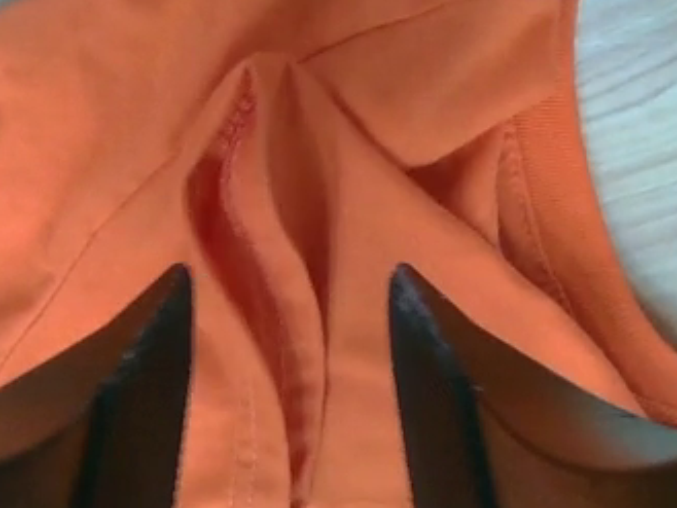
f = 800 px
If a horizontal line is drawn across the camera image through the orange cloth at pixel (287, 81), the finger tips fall below it.
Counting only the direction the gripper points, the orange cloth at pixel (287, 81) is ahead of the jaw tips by 0.055 meters.
